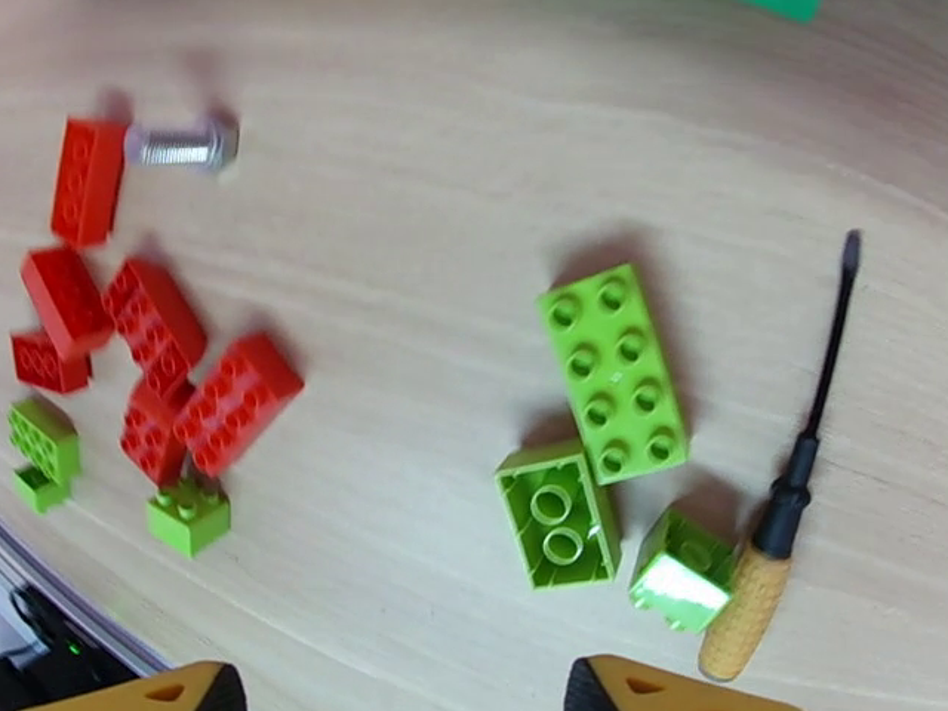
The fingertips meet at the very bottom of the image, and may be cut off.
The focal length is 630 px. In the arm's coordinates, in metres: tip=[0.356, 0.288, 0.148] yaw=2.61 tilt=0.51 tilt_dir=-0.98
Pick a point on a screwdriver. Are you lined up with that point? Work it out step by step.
Screwdriver: pixel (736, 631)
Going straight down, the gripper lands at: (574, 451)
Error right in the image ≈ 0.069 m
Error up in the image ≈ -0.059 m
Image right, in the arm's axes = (cos(yaw), sin(yaw)) = (cos(2.61), sin(2.61)) = (-0.862, 0.507)
Image up, in the arm's axes = (-sin(yaw), cos(yaw)) = (-0.507, -0.862)
Move = error right · image right + error up · image up = 0.069 · (-0.862, 0.507) + (-0.059) · (-0.507, -0.862) = (-0.030, 0.086) m
Target = tip + move = (0.356, 0.288) + (-0.030, 0.086) = (0.326, 0.374) m
Distance to move = √((-0.030)² + 0.086²) = 0.091 m
Lined up (within 0.02 m)? 0.091 ≥ 0.02, so no
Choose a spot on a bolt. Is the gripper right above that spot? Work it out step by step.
Bolt: pixel (209, 147)
Going straight down, the gripper lands at: (574, 451)
Error right in the image ≈ -0.151 m
Error up in the image ≈ 0.104 m
Image right, in the arm's axes = (cos(yaw), sin(yaw)) = (cos(2.61), sin(2.61)) = (-0.862, 0.507)
Image up, in the arm's axes = (-sin(yaw), cos(yaw)) = (-0.507, -0.862)
Move = error right · image right + error up · image up = -0.151 · (-0.862, 0.507) + 0.104 · (-0.507, -0.862) = (0.077, -0.166) m
Target = tip + move = (0.356, 0.288) + (0.077, -0.166) = (0.433, 0.122) m
Distance to move = √(0.077² + (-0.166)²) = 0.183 m
Lined up (within 0.02 m)? 0.183 ≥ 0.02, so no
